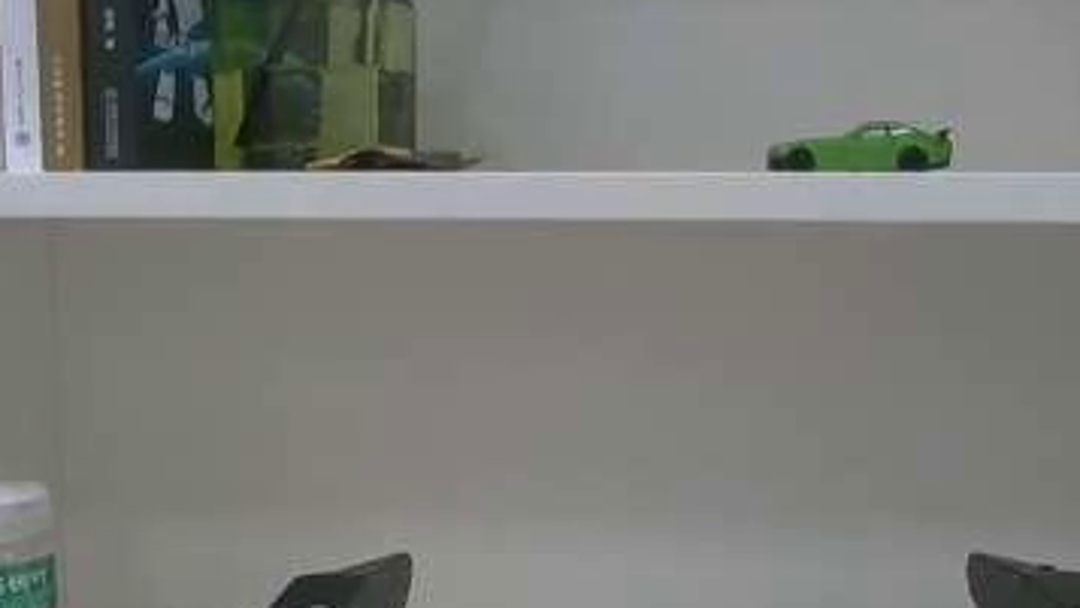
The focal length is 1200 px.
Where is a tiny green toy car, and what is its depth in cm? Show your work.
Position in the image: (884, 143)
Edges: (772, 146), (954, 146)
Apparent span = 954 - 772 = 182 px
True span ≈ 8.0 cm
Distance from the camera = focal length · true span / apparent span = 1200 · 8.0 / 182 = 52.7 cm
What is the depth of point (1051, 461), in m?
0.676
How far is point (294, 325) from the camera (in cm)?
71.9
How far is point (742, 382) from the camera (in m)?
0.692
